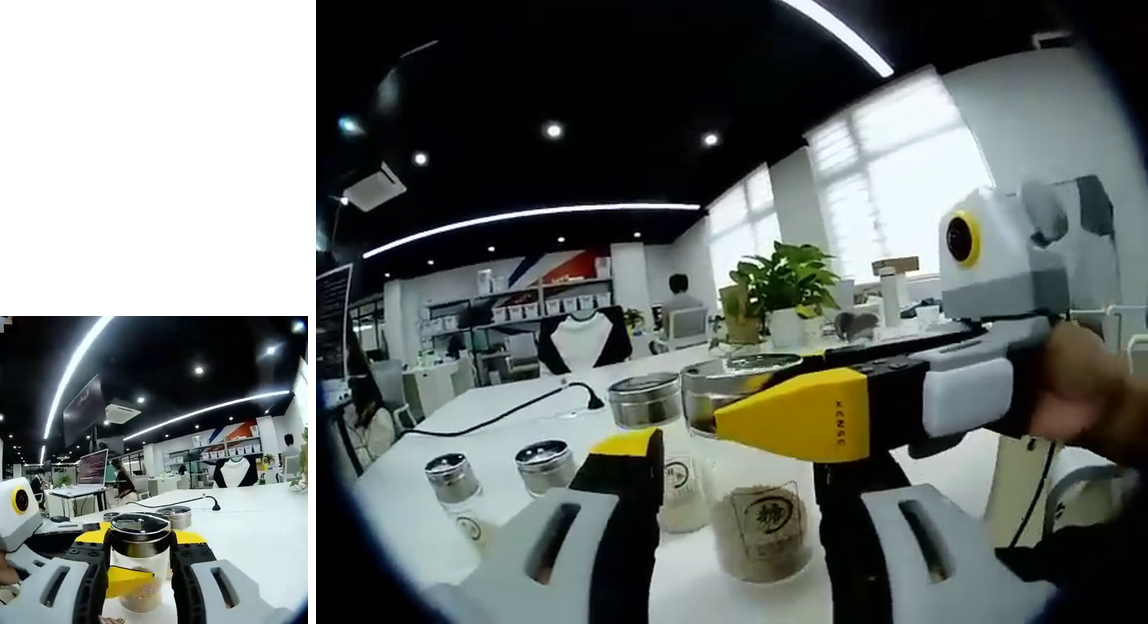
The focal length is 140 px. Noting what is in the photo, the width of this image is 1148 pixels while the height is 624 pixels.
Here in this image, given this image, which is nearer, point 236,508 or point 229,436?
point 236,508

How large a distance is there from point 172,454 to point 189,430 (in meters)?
1.29

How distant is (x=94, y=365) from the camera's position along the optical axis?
1638 millimetres

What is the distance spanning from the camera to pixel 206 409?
3401 millimetres

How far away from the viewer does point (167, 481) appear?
3689 mm

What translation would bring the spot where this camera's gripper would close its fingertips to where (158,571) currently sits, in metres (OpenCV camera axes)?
(0.008, 0.034, -0.034)

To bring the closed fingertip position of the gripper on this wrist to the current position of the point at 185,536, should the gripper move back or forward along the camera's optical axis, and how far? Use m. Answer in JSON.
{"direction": "back", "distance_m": 0.034}

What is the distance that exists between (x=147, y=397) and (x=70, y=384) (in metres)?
1.86

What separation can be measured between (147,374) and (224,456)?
3752 mm

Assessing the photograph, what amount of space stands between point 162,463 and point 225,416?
3.34 m

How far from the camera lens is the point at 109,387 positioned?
93.51 inches

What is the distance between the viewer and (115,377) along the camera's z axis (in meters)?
2.11

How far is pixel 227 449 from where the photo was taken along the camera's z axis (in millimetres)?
4412

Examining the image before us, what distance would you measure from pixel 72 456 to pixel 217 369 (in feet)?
18.91

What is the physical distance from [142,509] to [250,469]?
0.92m

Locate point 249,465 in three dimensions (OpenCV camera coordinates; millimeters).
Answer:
(810, -39, 939)

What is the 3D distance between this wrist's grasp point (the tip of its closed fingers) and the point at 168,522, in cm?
2.4

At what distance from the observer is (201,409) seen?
11.736 ft

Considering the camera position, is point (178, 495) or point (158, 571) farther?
point (178, 495)

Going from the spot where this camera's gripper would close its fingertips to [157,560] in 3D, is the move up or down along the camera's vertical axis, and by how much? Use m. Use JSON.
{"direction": "down", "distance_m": 0.019}

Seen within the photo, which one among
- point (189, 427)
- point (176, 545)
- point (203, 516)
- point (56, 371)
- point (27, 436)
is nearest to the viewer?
point (176, 545)

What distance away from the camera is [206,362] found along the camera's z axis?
188.7 cm

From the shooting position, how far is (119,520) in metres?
0.11

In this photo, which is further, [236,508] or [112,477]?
[112,477]

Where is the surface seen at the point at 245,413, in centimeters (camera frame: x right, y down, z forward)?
(352.6, -211.2, 394.4)

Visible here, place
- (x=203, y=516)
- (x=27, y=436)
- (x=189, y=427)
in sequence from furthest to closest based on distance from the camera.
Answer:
(x=189, y=427), (x=27, y=436), (x=203, y=516)

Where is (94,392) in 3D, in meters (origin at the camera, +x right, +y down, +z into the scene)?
(-0.359, -0.483, 0.679)
